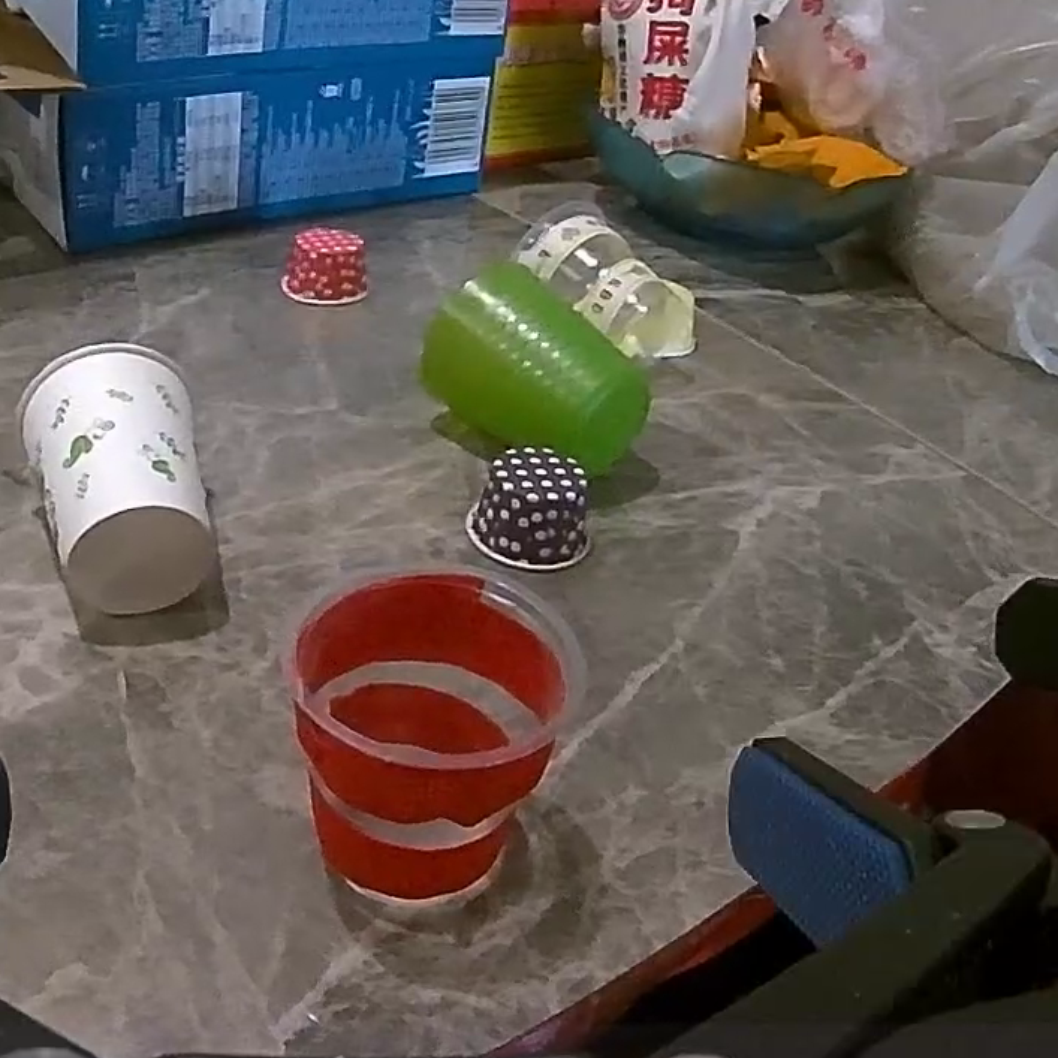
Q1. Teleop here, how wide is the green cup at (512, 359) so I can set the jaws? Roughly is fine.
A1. 6 cm

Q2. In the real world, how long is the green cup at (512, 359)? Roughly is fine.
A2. 10 cm

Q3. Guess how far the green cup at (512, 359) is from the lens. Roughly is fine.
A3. 46 cm

